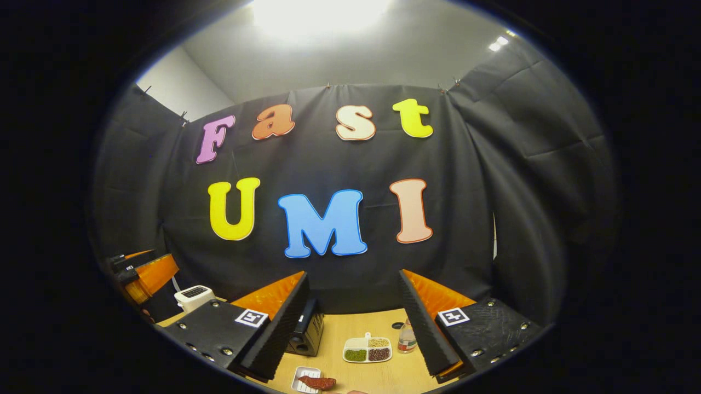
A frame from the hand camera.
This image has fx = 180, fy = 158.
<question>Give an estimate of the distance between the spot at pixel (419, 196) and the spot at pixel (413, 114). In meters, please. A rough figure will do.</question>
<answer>approx. 0.51 meters</answer>
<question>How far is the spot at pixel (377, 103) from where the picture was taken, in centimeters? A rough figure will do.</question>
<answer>approx. 81 centimeters</answer>
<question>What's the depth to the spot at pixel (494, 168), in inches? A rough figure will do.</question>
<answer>approx. 24 inches</answer>
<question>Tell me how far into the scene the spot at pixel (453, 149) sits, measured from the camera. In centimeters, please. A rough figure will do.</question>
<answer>approx. 75 centimeters</answer>
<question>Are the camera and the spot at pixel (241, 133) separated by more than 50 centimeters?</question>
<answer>yes</answer>
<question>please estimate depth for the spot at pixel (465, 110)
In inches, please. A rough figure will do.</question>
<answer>approx. 28 inches</answer>
